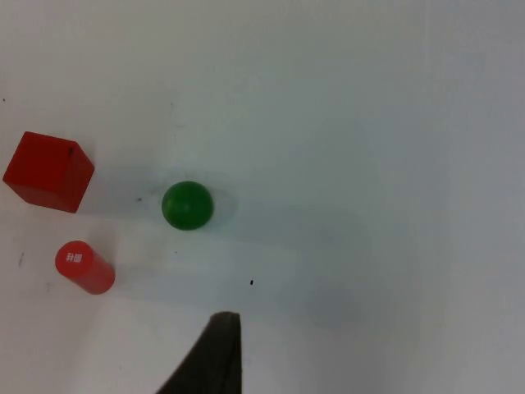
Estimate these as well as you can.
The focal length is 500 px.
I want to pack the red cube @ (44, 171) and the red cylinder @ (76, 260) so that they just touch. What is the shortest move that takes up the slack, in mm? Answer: 55
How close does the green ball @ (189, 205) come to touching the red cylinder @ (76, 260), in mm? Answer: 59
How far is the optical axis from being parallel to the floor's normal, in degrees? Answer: 25
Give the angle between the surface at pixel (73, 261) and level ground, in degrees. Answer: 3
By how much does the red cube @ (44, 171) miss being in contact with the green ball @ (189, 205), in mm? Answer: 81
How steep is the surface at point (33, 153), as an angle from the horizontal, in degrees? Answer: 1
